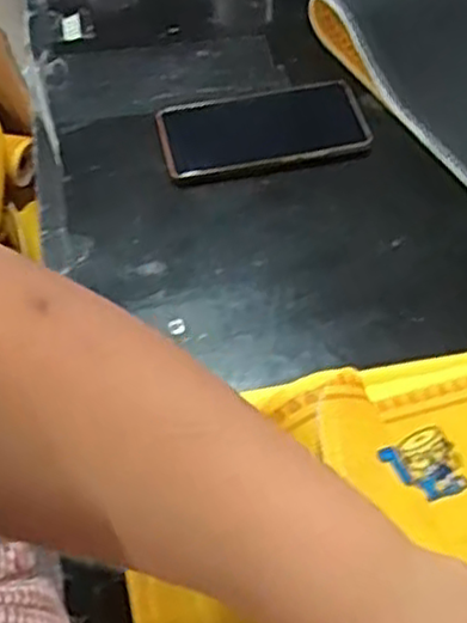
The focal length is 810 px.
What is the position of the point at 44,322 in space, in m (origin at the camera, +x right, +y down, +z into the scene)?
(-0.070, 0.003, 0.309)

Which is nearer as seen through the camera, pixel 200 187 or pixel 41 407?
pixel 41 407

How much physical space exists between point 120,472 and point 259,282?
301 mm

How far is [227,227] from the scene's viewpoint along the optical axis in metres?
0.611

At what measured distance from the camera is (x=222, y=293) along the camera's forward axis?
58.6 centimetres

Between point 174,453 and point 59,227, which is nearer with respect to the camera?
point 174,453

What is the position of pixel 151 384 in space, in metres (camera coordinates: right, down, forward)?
(-0.030, 0.026, 0.308)

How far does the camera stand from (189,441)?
305mm

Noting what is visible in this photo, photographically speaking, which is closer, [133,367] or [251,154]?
[133,367]

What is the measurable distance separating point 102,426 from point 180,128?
0.407m

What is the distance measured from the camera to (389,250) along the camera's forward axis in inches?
23.87

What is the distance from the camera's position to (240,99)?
677 mm

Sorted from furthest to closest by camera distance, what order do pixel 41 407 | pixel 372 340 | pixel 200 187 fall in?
1. pixel 200 187
2. pixel 372 340
3. pixel 41 407

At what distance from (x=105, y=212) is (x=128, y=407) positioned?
0.335 meters

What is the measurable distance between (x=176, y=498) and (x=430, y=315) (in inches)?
12.37

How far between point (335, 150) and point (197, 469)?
39.8 centimetres

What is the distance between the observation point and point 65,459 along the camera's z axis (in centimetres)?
30.3

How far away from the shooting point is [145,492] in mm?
306

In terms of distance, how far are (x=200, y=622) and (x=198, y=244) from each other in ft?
0.887

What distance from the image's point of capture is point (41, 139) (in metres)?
0.666

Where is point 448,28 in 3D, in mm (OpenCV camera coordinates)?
(185, -244, 669)

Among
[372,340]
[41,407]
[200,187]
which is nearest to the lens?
[41,407]

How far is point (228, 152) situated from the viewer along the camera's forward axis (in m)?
0.638
